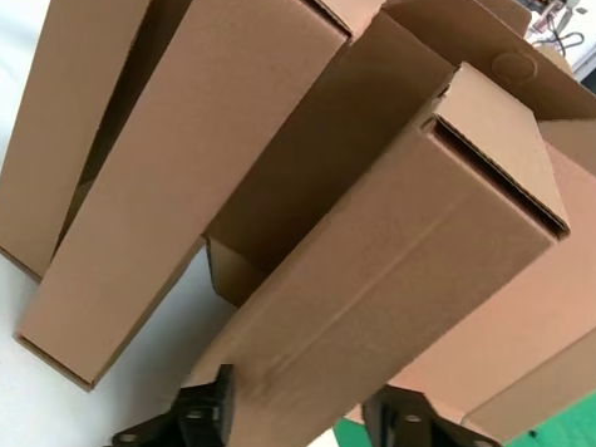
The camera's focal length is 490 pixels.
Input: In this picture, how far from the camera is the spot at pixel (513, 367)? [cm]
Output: Roughly 42.6 centimetres
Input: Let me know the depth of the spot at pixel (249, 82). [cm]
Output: Roughly 17.3 centimetres
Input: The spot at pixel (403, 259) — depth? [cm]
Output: Roughly 17.1 centimetres
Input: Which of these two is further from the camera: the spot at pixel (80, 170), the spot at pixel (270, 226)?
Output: The spot at pixel (270, 226)
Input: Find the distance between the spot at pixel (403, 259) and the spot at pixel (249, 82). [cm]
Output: Roughly 8.2 centimetres
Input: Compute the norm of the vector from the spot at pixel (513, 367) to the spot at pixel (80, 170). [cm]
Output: Roughly 37.3 centimetres
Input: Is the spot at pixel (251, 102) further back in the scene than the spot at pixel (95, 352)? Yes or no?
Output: No
